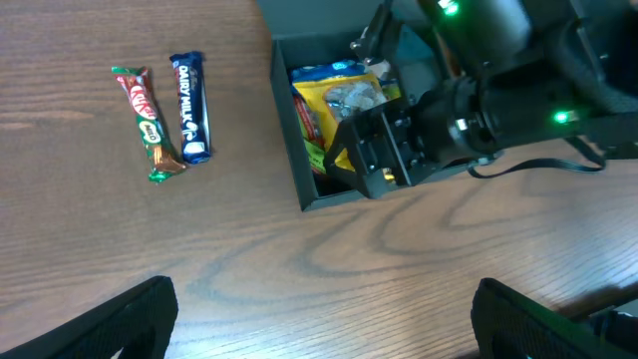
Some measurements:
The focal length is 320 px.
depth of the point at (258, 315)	13.9 inches
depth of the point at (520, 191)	17.8 inches
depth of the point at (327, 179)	15.3 inches
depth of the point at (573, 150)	19.1 inches
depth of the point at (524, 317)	2.8 inches
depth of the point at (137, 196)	14.0 inches
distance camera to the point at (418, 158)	9.8 inches
